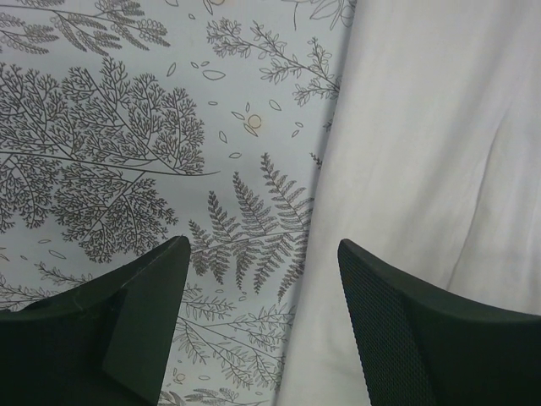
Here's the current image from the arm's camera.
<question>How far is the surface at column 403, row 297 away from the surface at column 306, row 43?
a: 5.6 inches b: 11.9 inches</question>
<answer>a</answer>
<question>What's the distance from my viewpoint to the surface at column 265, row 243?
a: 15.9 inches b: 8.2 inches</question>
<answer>b</answer>
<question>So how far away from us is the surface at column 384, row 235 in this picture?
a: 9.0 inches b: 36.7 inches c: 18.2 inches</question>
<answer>a</answer>
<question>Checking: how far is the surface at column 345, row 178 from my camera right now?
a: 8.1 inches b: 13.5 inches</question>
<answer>a</answer>
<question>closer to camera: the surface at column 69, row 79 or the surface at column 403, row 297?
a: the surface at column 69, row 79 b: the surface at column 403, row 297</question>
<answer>b</answer>
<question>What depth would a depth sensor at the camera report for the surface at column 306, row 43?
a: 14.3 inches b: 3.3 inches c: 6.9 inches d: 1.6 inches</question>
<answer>c</answer>
